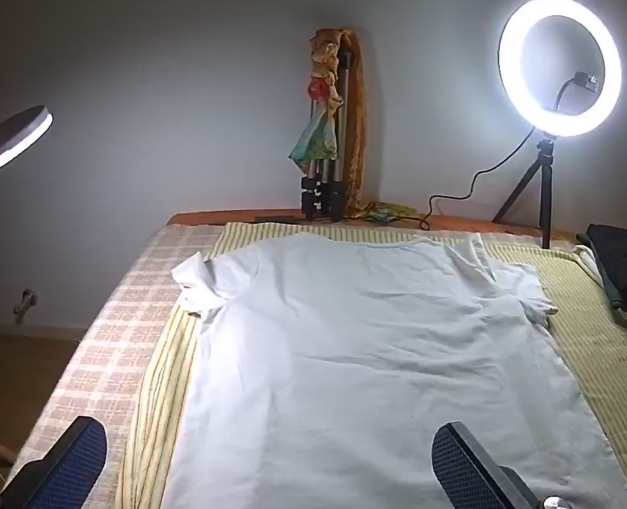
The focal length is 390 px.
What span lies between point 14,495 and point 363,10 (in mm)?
714

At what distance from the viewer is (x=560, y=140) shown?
66.5 centimetres

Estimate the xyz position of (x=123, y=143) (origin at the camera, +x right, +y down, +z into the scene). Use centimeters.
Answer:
(-35.9, -22.6, 67.6)

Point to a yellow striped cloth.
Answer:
(619, 361)

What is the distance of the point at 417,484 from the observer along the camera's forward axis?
0.819 feet

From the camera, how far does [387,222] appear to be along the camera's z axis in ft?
2.273

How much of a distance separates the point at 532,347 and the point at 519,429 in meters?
0.123

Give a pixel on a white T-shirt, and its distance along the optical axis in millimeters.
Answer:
(344, 374), 350 millimeters

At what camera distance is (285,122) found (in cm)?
66.7

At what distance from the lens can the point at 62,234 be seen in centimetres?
76.4

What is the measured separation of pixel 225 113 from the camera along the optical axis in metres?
0.657

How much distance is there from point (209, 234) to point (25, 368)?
0.659 m

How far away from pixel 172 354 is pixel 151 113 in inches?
19.21

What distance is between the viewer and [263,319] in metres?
0.426

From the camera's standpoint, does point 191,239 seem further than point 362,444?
Yes

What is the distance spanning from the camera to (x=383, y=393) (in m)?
0.331

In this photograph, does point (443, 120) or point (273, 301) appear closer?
point (273, 301)

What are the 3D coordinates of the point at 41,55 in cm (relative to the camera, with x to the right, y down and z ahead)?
(-52.1, -42.5, 57.1)

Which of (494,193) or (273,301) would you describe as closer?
(273,301)
